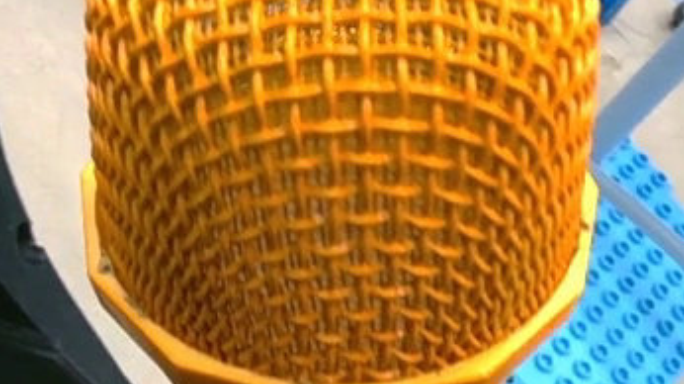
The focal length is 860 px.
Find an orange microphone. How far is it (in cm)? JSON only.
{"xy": [346, 8], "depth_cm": 6.7}
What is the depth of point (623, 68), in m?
0.59
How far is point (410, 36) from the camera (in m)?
0.07
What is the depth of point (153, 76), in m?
0.07
